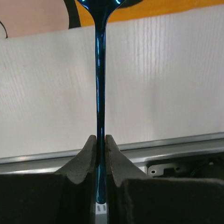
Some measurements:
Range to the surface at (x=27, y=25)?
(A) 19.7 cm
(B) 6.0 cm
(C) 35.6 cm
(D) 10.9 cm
(A) 19.7 cm
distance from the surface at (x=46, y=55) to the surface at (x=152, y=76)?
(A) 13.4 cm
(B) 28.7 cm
(A) 13.4 cm
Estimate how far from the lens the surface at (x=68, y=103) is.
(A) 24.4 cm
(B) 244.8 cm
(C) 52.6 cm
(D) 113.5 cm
(A) 24.4 cm
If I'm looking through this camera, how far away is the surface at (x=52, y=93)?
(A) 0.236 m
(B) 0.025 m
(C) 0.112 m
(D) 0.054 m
(A) 0.236 m
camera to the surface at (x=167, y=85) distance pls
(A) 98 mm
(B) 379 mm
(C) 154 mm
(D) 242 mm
(D) 242 mm
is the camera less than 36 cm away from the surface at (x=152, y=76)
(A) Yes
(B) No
(A) Yes
